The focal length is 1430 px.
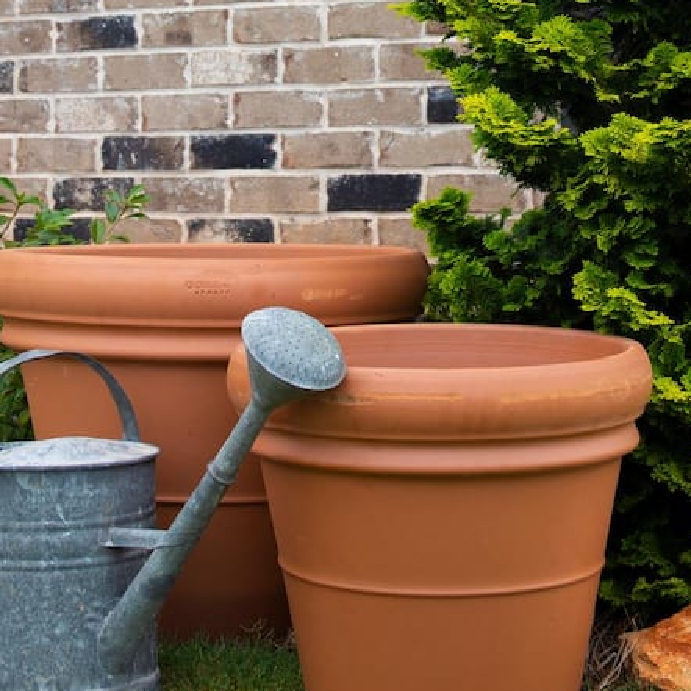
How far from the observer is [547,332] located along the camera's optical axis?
275cm

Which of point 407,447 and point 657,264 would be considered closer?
point 407,447

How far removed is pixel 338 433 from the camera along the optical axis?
7.52 feet

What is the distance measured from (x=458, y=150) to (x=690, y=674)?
6.09 ft

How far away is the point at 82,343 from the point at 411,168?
1.51m

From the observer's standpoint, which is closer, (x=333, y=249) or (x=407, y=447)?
(x=407, y=447)

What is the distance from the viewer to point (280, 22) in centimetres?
422

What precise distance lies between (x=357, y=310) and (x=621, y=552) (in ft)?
2.42

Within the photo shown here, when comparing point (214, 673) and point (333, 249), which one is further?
point (333, 249)

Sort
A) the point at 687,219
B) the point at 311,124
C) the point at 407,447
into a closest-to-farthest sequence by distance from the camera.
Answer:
the point at 407,447, the point at 687,219, the point at 311,124

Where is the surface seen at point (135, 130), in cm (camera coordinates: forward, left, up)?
(442, 65, 67)

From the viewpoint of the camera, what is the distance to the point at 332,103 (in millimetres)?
4174

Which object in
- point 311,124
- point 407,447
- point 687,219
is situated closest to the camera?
point 407,447

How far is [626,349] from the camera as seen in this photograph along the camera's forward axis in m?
2.53

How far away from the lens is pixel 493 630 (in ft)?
7.74

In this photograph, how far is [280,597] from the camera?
304 centimetres

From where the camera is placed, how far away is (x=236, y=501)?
293 centimetres

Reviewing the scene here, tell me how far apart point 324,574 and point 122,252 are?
1.25m

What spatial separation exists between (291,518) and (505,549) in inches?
14.8

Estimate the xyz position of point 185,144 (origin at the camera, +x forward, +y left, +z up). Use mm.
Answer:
(4358, 489, 613)

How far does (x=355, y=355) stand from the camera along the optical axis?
8.97ft

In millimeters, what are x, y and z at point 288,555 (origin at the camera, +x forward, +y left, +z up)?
(2501, 100, -368)

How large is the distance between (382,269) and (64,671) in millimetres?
1049
